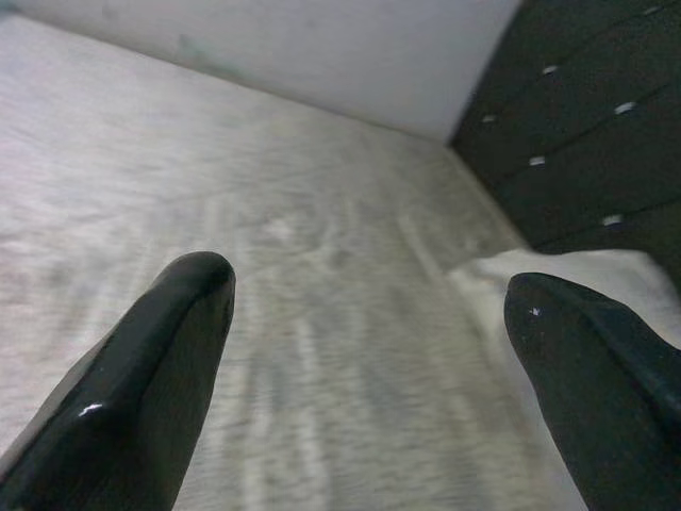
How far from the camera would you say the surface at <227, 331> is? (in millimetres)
100 millimetres
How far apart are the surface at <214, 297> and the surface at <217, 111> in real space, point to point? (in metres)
1.011 metres
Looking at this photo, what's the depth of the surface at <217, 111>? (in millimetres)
1000 millimetres
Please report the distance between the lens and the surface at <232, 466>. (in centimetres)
40.2 centimetres
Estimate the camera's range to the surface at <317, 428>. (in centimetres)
46.4 centimetres
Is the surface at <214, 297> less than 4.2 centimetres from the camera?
nope
